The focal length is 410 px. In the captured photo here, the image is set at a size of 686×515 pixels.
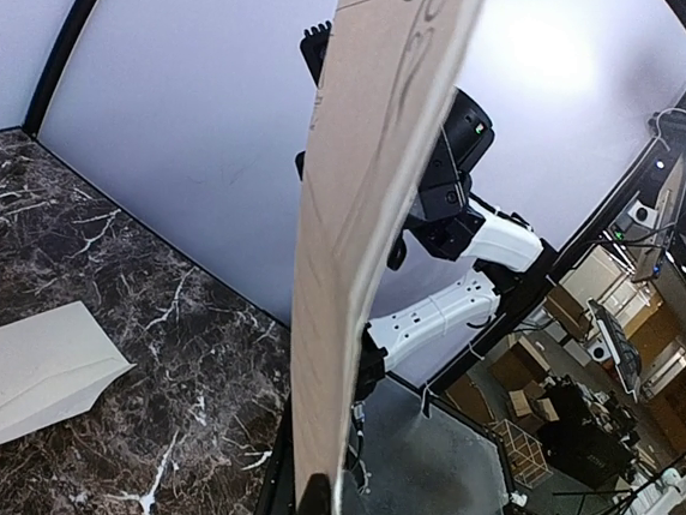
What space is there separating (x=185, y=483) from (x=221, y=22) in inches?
26.71

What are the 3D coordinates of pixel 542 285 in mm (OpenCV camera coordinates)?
(371, 49, 704)

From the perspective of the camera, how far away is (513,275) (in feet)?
1.817

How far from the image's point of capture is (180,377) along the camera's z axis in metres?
0.477

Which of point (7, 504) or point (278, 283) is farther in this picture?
point (278, 283)

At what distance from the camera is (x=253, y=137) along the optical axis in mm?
666

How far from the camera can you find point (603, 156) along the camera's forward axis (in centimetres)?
62.2

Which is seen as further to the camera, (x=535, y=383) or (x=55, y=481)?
(x=535, y=383)

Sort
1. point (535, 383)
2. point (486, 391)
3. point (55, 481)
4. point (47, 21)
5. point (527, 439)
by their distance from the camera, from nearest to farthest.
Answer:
1. point (55, 481)
2. point (47, 21)
3. point (527, 439)
4. point (486, 391)
5. point (535, 383)

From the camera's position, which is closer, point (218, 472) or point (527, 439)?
point (218, 472)

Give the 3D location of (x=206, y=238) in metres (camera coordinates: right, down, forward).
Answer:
(-0.252, -0.036, 0.736)

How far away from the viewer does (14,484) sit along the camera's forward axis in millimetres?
239

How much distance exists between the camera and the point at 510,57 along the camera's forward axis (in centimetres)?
58.3

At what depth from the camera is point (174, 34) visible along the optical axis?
1.998 ft

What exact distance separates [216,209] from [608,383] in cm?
494.6

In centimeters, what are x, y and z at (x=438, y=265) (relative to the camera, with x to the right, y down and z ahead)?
(16.9, 1.4, 71.9)

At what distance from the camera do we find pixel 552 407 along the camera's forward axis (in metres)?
3.145

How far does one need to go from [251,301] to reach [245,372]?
22.7 centimetres

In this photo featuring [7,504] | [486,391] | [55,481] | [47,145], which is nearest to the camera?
[7,504]

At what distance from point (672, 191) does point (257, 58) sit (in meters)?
0.714

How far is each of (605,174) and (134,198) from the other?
880mm

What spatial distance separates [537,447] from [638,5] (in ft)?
9.304

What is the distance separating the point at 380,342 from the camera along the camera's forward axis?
525 mm
